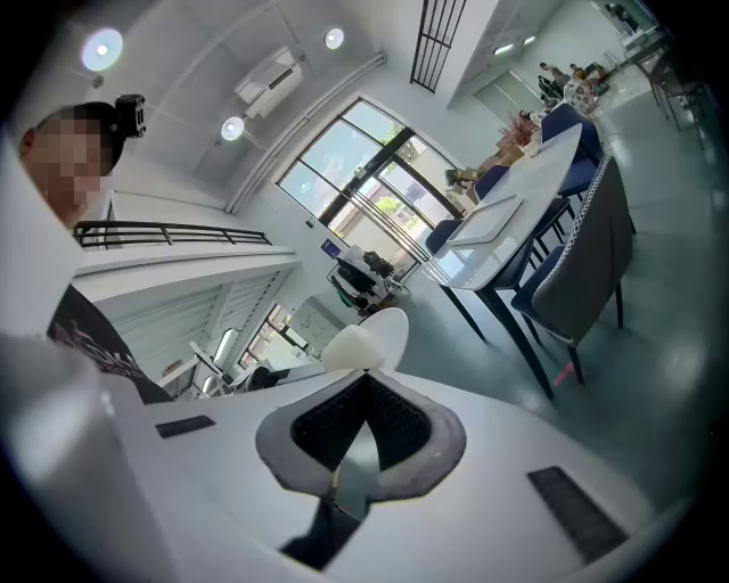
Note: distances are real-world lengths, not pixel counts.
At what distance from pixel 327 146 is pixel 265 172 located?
1706 mm

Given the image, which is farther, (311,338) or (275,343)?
(275,343)

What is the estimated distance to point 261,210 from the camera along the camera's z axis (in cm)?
385.0

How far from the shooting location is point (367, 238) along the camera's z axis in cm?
419.0

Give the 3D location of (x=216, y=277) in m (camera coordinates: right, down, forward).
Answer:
(-1.839, -0.098, 1.731)

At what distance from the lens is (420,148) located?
362.3 centimetres

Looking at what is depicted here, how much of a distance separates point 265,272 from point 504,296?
11.461ft

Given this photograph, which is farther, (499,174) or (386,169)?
(386,169)

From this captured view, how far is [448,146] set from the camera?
10.589 ft

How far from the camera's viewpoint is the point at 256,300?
3933 mm

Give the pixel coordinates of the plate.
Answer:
[388, 331]

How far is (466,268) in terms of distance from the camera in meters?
0.560

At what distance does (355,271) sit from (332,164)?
288.6cm

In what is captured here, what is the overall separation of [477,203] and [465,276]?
11.804 ft

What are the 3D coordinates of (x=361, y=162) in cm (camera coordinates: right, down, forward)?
(-10.7, -307.8, 376.1)

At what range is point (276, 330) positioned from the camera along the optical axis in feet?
15.395

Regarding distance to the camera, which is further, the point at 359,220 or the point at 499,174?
the point at 359,220

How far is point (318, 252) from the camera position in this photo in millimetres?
4025
